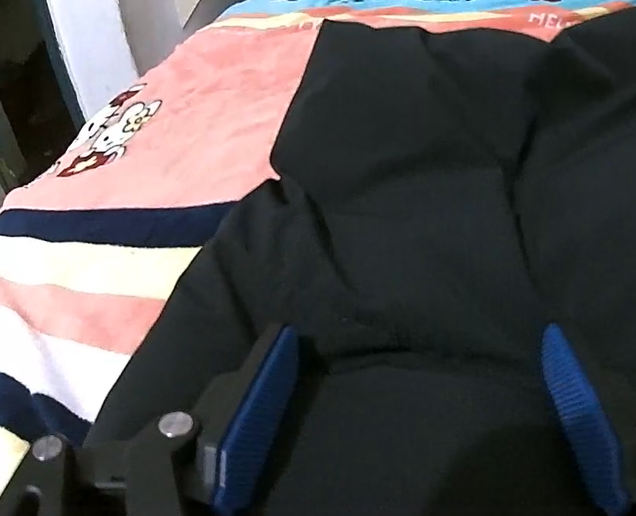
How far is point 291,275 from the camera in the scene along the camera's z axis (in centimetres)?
15.2

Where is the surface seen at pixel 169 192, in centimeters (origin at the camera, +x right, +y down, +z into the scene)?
(-11.5, -4.6, 34.8)

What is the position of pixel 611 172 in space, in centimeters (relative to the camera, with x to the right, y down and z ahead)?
(9.0, -2.5, 12.4)

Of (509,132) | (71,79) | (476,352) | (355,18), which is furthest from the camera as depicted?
(71,79)

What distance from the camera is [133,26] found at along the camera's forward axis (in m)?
1.01

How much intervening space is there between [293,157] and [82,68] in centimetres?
117.2

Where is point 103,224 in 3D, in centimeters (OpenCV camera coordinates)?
(-16.4, -2.1, 33.3)

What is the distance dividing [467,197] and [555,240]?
0.109ft

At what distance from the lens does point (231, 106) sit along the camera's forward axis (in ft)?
1.51

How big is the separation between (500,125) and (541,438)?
0.10 meters

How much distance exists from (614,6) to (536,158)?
70.7 centimetres

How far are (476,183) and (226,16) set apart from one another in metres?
0.88

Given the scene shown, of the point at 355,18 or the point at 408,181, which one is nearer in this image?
the point at 408,181

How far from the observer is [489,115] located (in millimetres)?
153

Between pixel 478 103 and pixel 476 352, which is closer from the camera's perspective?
pixel 476 352

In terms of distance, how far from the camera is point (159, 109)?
0.51 m

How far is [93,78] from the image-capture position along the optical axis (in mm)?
1080

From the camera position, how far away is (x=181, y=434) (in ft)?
0.26

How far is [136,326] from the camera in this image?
243 millimetres

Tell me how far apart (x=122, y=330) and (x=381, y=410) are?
0.18 meters

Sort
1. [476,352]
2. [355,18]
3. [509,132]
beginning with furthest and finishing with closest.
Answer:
[355,18] → [509,132] → [476,352]

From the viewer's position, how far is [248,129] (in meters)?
0.40

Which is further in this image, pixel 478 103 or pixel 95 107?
pixel 95 107
